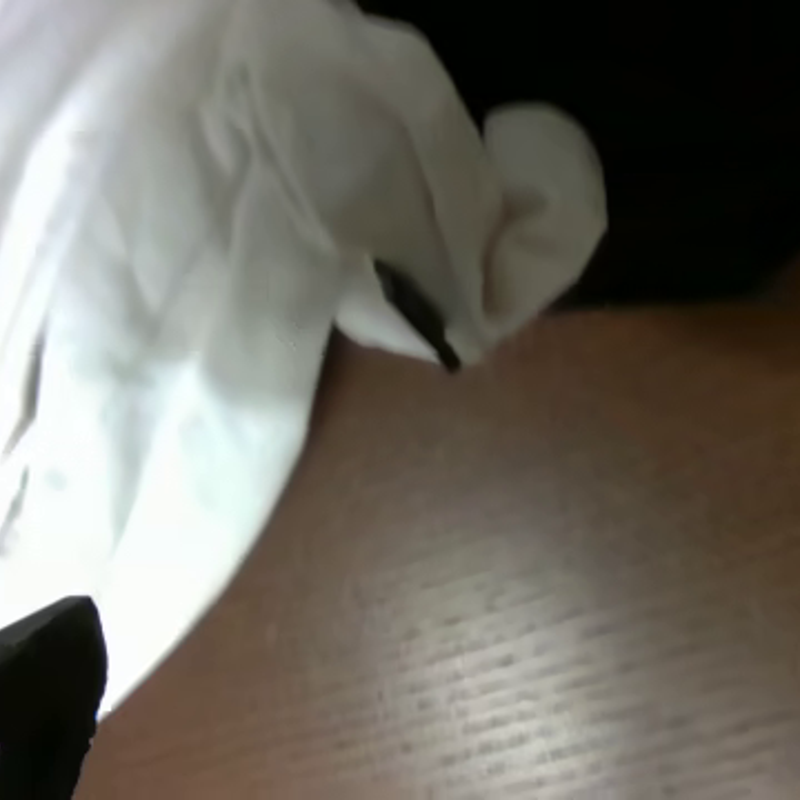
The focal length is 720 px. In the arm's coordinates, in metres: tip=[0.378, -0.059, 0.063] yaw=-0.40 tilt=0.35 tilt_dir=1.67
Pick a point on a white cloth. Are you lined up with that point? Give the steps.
White cloth: pixel (196, 152)
Spot straight below the gripper: (517, 509)
Gap right in the picture ≈ -0.050 m
Gap up in the picture ≈ 0.072 m
Picture right, in the arm's axes = (cos(yaw), sin(yaw)) = (cos(-0.40), sin(-0.40)) = (0.921, -0.389)
Picture up, in the arm's axes = (-sin(yaw), cos(yaw)) = (0.389, 0.921)
Move = gap right · picture right + gap up · picture up = -0.050 · (0.921, -0.389) + 0.072 · (0.389, 0.921) = (-0.018, 0.086) m
Goal = tip + move = (0.378, -0.059) + (-0.018, 0.086) = (0.360, 0.027) m
Length of the move = √((-0.018)² + 0.086²) = 0.088 m
Lined up (within 0.02 m)? 0.088 ≥ 0.02, so no
